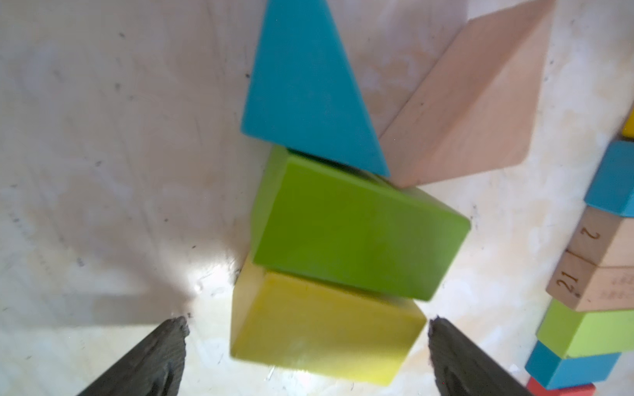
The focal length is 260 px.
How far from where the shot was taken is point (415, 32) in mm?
86

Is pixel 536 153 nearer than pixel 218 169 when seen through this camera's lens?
No

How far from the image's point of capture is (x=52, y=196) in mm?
73

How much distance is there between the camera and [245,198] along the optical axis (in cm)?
9.0

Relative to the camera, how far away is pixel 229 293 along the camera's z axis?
101 millimetres

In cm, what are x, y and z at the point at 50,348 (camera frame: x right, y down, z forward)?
(-9.6, 5.1, 9.0)

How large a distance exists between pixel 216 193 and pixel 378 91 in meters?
0.064

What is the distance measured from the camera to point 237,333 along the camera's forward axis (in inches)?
2.94

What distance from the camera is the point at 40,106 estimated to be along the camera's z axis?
0.065 metres

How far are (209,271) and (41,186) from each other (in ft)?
0.183

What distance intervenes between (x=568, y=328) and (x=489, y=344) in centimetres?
4.0

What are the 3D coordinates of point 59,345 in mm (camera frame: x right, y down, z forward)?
(-93, 50, 90)

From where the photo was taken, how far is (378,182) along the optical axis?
7.3cm

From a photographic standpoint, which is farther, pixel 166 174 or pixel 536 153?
pixel 536 153

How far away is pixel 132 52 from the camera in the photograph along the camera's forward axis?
67 millimetres

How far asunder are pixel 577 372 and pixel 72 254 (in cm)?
25.8
